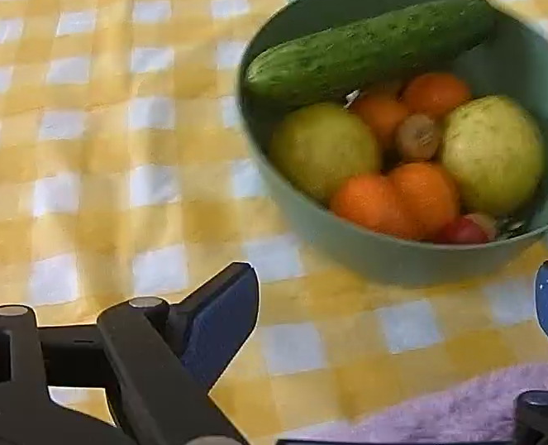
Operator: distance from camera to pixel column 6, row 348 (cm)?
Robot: About 9.4 centimetres.
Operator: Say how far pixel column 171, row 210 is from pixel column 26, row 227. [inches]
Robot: About 3.4 inches.
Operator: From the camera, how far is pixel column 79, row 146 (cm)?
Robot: About 36.5 centimetres.
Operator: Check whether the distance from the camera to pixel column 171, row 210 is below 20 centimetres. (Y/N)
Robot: N.
